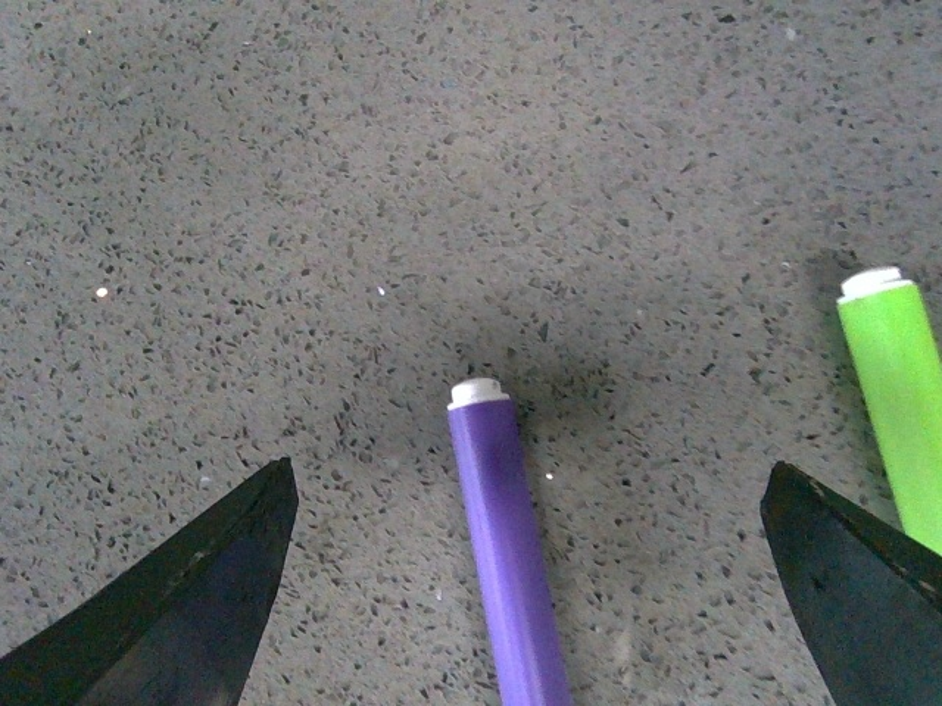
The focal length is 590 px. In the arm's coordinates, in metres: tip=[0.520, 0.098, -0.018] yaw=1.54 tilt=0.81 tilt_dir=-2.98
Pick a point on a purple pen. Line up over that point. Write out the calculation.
Purple pen: pixel (502, 521)
Spot straight below the gripper: (536, 494)
Error right in the image: about -0.008 m
Error up in the image: about -0.006 m
Image right, in the arm's axes = (cos(yaw), sin(yaw)) = (cos(1.54), sin(1.54)) = (0.031, 1.000)
Image up, in the arm's axes = (-sin(yaw), cos(yaw)) = (-1.000, 0.031)
Move = error right * image right + error up * image up = -0.008 * (0.031, 1.000) + (-0.006) * (-1.000, 0.031) = (0.006, -0.008) m
New position = tip + move = (0.520, 0.098) + (0.006, -0.008) = (0.526, 0.090) m
Distance to move = sqrt(0.006^2 + (-0.008)^2) = 0.010 m
Lined up already (within 0.02 m)? 0.010 < 0.02, so yes
